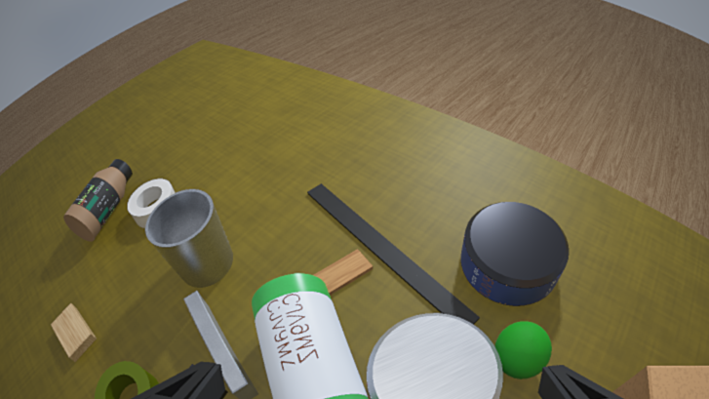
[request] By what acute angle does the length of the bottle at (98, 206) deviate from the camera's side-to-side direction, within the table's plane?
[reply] 77°.
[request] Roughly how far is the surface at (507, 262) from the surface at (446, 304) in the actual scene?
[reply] 6 cm.
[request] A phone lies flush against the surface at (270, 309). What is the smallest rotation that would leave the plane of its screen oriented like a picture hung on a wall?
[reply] 65°.
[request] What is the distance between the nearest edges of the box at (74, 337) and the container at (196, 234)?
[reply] 10 cm.
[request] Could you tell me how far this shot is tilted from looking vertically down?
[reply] 45°.
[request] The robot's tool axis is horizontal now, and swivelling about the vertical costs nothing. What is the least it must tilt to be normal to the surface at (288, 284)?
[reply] 82°.
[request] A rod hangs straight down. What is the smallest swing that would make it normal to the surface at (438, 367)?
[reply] 0°.
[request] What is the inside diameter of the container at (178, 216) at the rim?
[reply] 6 cm.
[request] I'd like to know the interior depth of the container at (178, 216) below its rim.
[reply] 6 cm.
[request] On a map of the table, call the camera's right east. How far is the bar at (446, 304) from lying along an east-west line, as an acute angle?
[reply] 51°.
